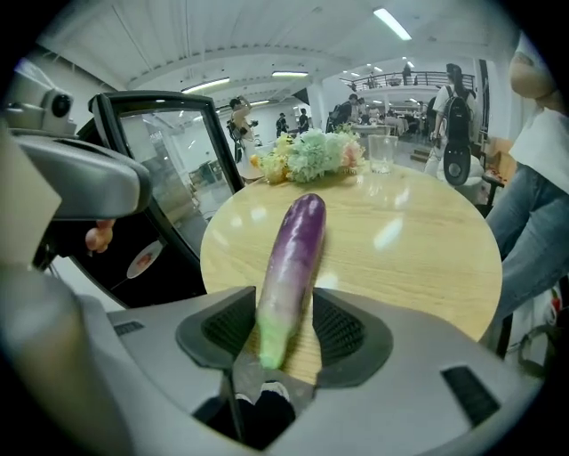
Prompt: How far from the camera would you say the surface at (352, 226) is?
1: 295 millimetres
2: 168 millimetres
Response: 2

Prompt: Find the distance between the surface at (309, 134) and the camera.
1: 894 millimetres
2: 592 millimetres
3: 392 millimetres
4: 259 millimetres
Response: 4

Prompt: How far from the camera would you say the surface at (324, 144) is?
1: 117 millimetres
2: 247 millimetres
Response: 2

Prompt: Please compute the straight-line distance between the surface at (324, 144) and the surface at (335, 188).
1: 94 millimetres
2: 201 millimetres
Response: 1

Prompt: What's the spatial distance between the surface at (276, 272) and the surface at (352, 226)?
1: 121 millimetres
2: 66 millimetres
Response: 1

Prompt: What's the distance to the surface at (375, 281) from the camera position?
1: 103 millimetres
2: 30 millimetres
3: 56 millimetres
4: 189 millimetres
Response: 1

